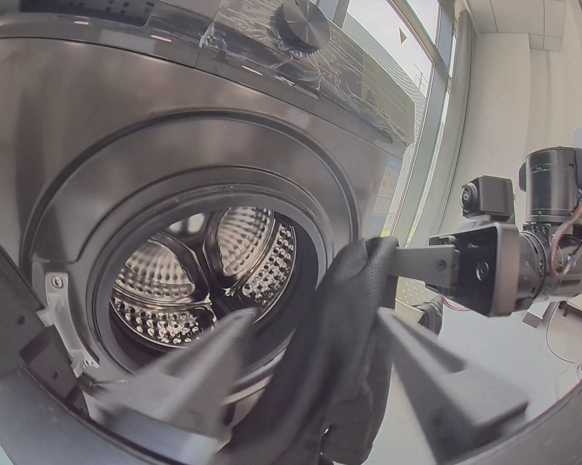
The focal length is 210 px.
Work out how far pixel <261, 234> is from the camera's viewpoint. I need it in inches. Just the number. 24.1
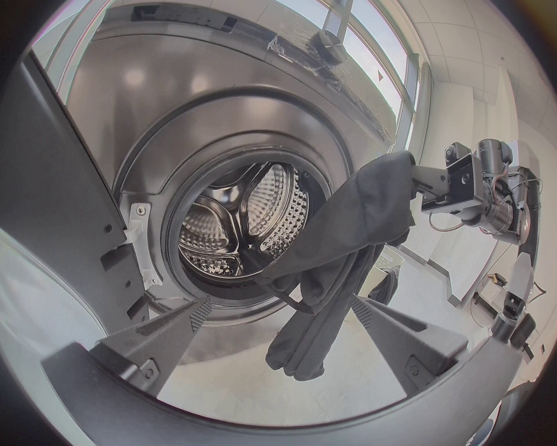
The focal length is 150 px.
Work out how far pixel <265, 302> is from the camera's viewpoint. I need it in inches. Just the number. 13.9
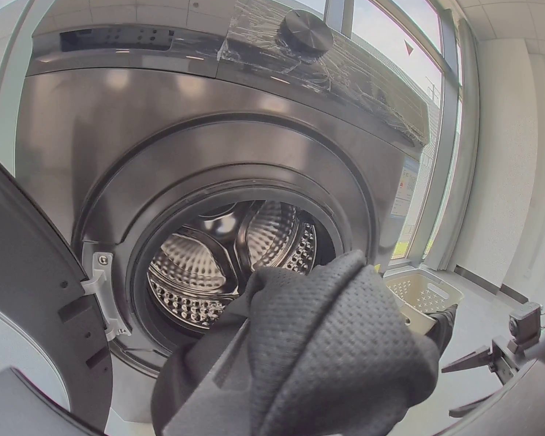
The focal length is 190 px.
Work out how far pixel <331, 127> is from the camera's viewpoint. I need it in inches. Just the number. 8.0
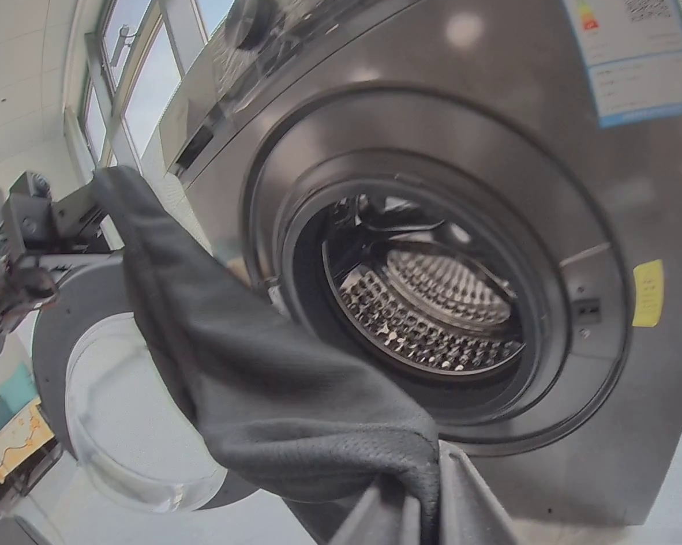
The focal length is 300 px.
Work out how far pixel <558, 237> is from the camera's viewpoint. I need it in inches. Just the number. 6.8
